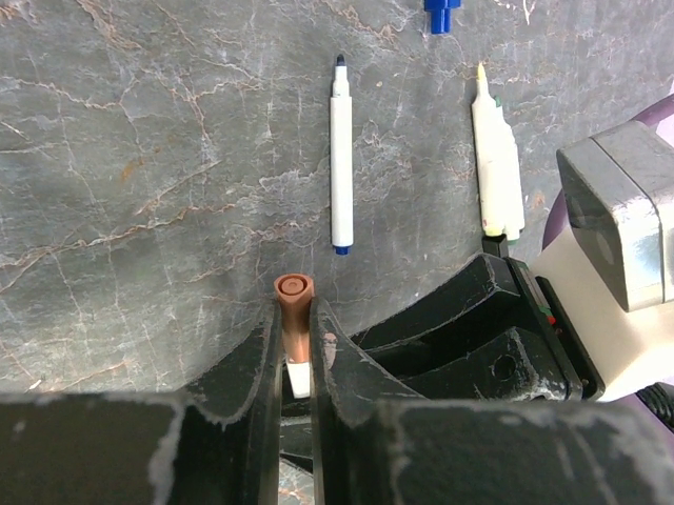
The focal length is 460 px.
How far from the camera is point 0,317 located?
0.129 metres

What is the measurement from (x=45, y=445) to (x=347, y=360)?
0.068 metres

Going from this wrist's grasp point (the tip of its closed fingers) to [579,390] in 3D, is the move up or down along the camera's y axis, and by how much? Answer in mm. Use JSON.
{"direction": "down", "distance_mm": 21}

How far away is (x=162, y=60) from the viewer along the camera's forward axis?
0.468ft

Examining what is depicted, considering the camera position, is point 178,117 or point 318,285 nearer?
point 178,117

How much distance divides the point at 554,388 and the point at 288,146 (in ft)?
0.418

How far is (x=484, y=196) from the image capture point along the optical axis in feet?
0.983

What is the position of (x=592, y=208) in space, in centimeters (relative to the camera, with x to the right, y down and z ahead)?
(7.1, -1.2, 13.2)

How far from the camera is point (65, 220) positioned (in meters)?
0.135

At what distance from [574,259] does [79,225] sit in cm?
16.6

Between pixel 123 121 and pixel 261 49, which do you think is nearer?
pixel 123 121

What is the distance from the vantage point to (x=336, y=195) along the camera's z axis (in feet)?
0.675

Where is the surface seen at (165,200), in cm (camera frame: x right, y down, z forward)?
(-6.0, -1.8, 15.6)

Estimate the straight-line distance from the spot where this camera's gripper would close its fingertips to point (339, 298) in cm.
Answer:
8.7

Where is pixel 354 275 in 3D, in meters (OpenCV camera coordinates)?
(0.008, 0.012, 0.237)

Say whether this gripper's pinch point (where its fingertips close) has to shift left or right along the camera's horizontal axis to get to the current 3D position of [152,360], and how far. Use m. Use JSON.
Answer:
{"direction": "left", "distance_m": 0.057}

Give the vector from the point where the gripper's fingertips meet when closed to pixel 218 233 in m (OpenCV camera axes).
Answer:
(-0.033, -0.027, 0.026)

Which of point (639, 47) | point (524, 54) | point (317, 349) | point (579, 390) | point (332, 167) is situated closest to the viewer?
point (317, 349)

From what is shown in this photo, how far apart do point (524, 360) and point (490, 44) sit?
201 millimetres

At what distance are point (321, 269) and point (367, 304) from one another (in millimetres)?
45

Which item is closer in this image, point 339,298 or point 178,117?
point 178,117

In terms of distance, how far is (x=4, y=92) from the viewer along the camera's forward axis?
116 millimetres

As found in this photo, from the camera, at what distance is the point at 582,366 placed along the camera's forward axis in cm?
14.5

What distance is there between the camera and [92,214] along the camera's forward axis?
0.140 meters

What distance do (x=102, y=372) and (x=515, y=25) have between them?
287 millimetres

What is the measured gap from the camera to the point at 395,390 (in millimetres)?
80

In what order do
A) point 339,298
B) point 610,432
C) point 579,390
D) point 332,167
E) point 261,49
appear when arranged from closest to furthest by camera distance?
point 610,432, point 579,390, point 261,49, point 332,167, point 339,298
